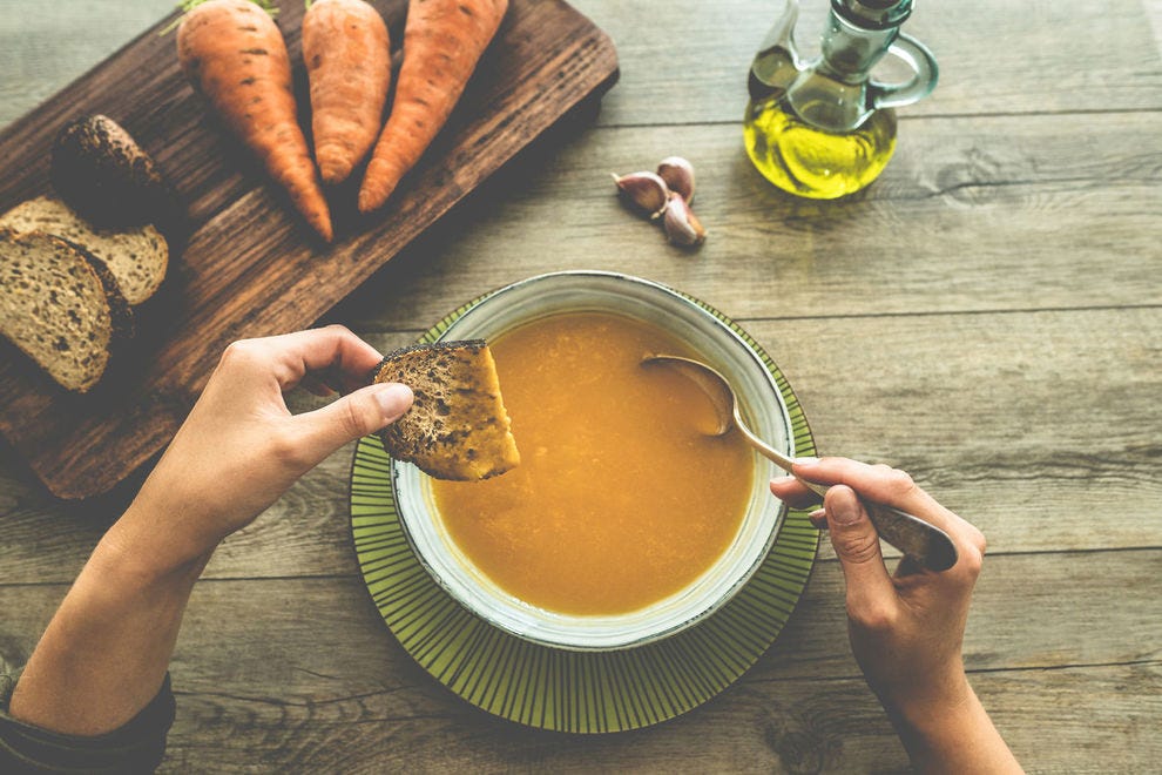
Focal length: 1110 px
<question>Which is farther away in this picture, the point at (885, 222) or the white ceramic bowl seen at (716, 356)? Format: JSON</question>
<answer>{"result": "point at (885, 222)"}</answer>
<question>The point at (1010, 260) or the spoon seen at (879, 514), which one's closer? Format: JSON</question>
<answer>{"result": "spoon seen at (879, 514)"}</answer>
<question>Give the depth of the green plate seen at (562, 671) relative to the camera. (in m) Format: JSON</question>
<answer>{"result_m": 0.610}</answer>
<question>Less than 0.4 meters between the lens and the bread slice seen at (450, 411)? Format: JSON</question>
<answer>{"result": false}</answer>
